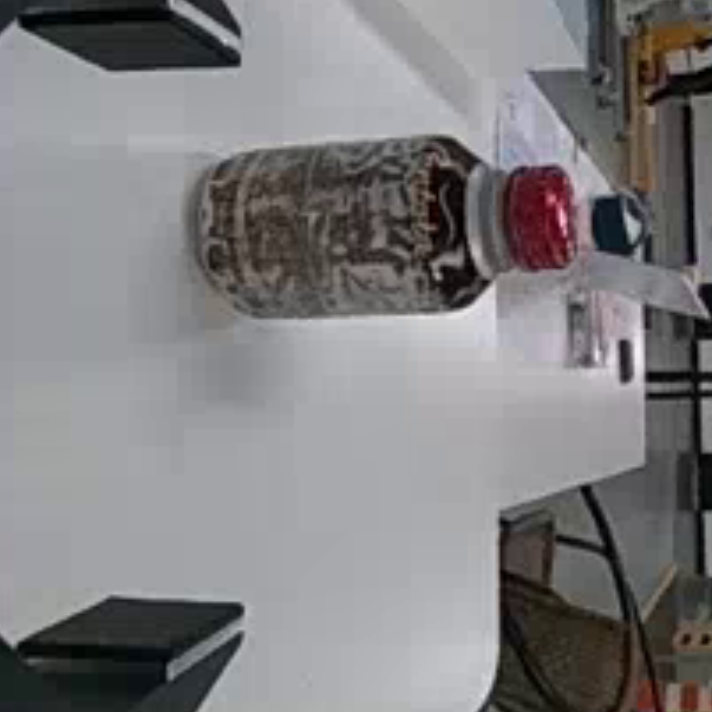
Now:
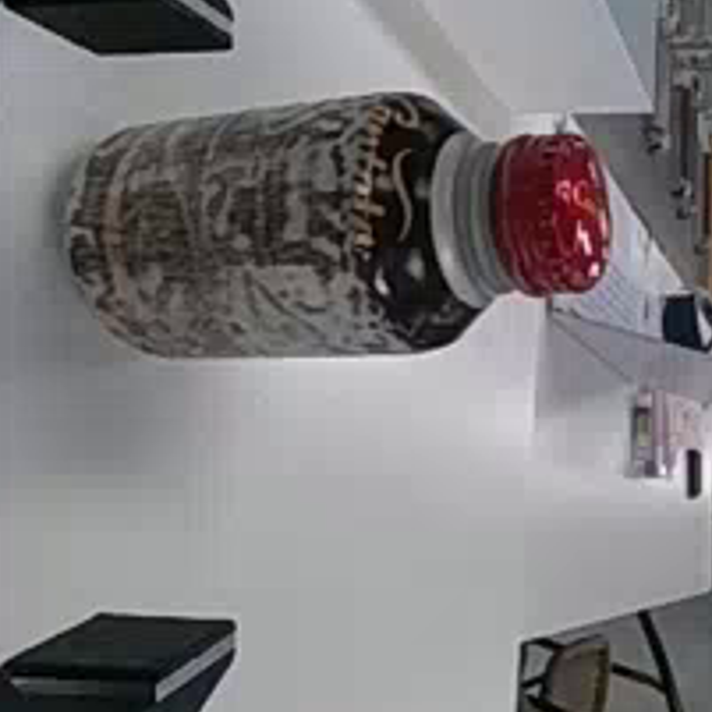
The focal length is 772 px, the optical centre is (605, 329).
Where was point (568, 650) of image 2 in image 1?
[517, 524]
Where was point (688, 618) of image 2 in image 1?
[625, 490]
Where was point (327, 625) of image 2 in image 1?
[369, 499]
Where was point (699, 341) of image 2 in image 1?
[626, 240]
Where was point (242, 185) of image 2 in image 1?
[337, 212]
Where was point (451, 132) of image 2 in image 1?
[472, 165]
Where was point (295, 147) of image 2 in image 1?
[372, 185]
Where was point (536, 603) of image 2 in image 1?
[496, 487]
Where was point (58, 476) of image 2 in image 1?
[209, 406]
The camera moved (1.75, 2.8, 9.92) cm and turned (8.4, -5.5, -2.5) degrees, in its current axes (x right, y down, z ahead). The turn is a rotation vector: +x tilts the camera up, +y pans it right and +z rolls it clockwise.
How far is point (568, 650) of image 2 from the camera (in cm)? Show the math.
In image 1: (517, 524)
Lens distortion: small
Corrected for the turn = (517, 524) rotated by (-8.4, 5.5, 2.5) degrees = (578, 645)
Shift in x = 578 − 568 = 10 px
Pixels from centre = 578 − 605 = -27 px
Depth = (focal length × move right − pixels from centre × move ahead) / shift = (772 × 1.75 − (-27) × 9.92) / 10 = (1351 − (-267.84)) / 10 = 1618.84 / 10 = 161.9 cm
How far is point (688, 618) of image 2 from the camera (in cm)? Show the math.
In image 1: (625, 490)
Lens distortion: small
Corrected for the turn = (625, 490) rotated by (-8.4, 5.5, 2.5) degrees = (692, 617)
Shift in x = 692 − 688 = 4 px, too small to triangulate
Depth by eye ≈ 575.8 cm
